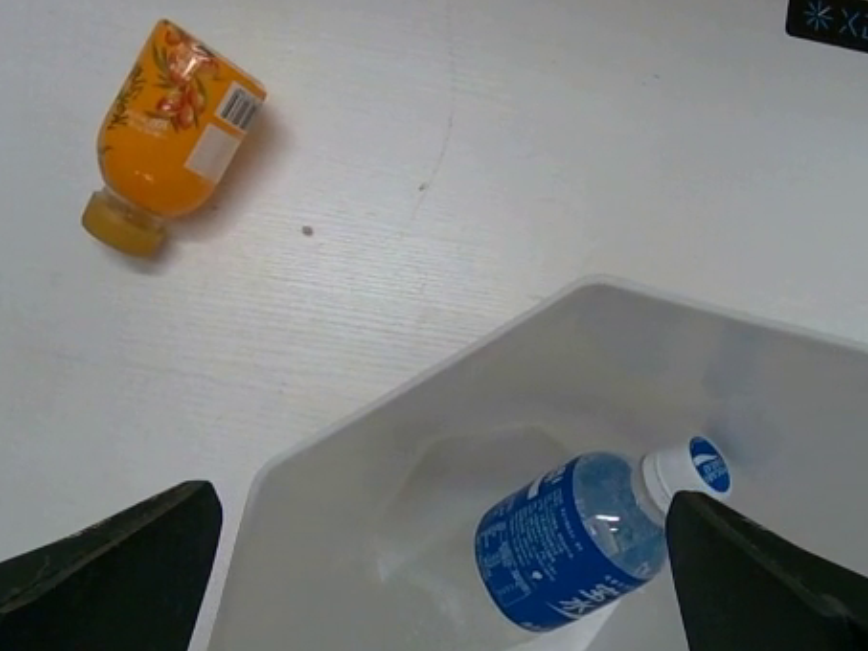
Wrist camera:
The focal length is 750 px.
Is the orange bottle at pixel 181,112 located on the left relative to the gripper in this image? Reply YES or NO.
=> YES
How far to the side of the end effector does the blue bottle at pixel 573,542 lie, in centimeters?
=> Right 4.7 centimeters
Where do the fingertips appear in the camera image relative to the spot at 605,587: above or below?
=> Above
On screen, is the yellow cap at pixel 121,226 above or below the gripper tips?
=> Above
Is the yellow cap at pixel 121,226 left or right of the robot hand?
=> Left
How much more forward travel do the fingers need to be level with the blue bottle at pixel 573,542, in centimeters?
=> 7.6 centimeters
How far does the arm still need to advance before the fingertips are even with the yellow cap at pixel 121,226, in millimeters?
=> 259 millimeters
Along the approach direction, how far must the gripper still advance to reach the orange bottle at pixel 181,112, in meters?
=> 0.281 meters
